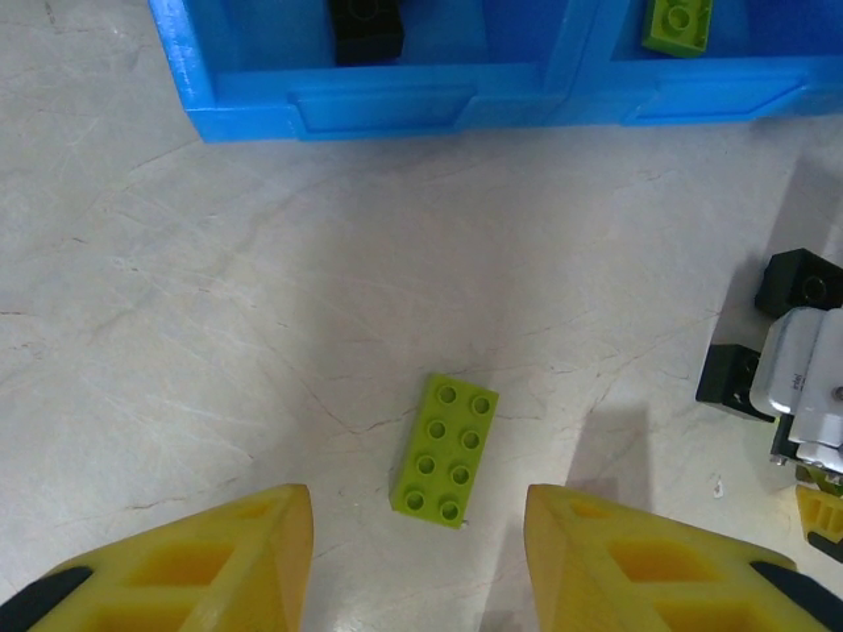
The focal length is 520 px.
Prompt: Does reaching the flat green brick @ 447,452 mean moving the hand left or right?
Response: right

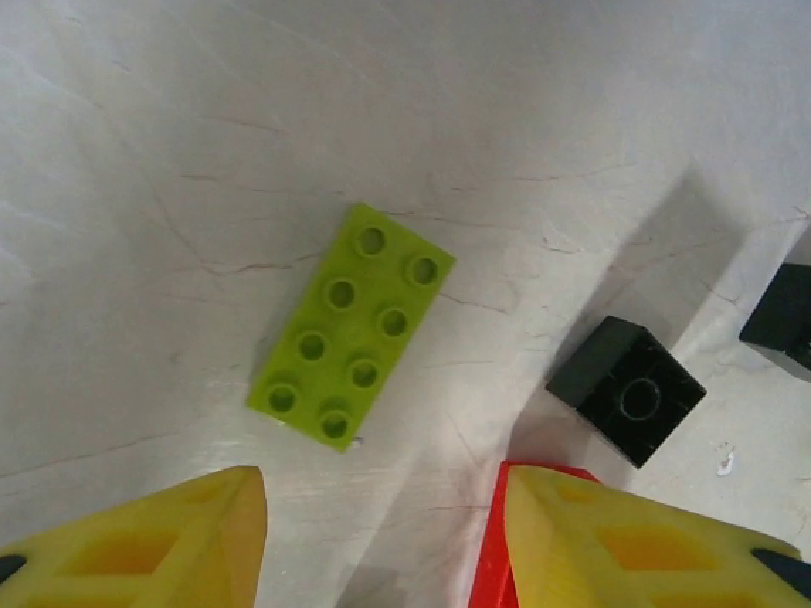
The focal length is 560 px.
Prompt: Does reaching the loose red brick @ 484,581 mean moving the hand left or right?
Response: right

